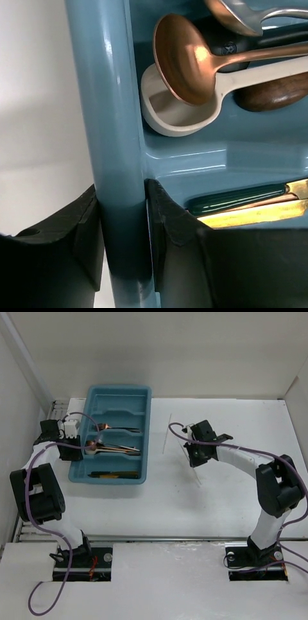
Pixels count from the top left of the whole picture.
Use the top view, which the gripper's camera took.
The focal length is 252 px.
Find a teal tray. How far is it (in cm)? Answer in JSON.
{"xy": [114, 109], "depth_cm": 9.7}
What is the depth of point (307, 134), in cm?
18.9
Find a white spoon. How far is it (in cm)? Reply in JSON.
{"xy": [176, 115], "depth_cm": 15.8}
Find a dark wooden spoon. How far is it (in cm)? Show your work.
Pixel: (280, 91)
Endpoints: (285, 78), (291, 104)
Span in pixels = sqrt((291 - 285)^2 + (104 - 78)^2) = 27 px
Real span: about 1.8 cm
Distance from the camera = focal length * real span / span in pixels = 252 * 1.8 / 27 = 16.8 cm
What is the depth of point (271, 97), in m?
0.166
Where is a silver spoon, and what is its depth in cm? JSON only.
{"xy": [237, 15], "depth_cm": 13.9}
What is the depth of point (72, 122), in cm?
18.5
